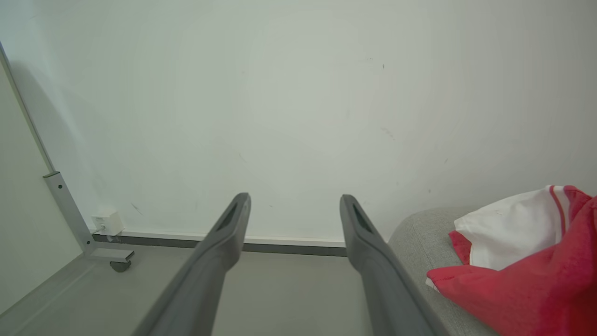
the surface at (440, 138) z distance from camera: 591 mm
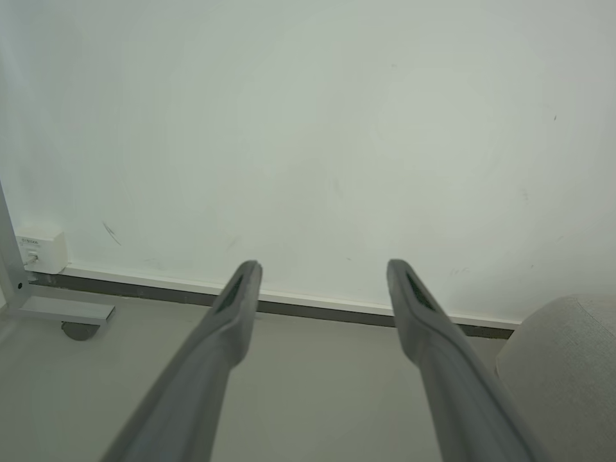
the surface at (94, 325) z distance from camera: 631 mm
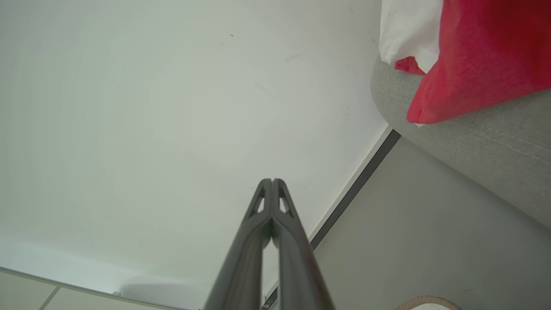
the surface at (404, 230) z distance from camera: 573 mm
